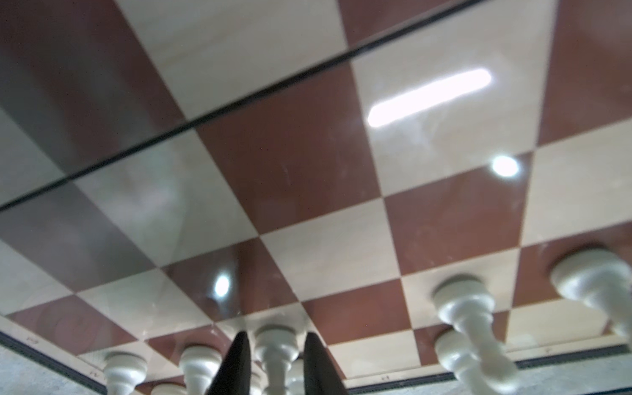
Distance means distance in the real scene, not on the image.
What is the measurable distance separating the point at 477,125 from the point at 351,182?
0.026 m

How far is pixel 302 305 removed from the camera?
9.3cm

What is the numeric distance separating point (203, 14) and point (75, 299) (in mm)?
90

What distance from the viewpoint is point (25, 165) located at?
0.052 m

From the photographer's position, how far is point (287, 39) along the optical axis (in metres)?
0.045

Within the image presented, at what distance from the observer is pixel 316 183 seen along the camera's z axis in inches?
2.51

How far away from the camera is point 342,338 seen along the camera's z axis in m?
0.108

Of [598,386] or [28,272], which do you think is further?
[598,386]

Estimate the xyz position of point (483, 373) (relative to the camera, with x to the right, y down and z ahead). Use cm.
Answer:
(4.1, 4.1, 8.0)

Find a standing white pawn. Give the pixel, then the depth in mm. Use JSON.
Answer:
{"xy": [275, 357], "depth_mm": 99}

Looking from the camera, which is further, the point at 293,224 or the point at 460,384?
the point at 460,384

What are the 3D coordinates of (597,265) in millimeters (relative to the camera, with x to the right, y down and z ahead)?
(71, 16, 85)

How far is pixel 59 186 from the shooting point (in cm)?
5.6

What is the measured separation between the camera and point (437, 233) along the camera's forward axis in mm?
78

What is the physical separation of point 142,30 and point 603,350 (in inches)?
7.07

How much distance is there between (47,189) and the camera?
0.183 feet

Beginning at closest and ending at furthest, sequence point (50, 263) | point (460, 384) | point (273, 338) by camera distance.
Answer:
point (50, 263)
point (273, 338)
point (460, 384)

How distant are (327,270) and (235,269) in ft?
0.085
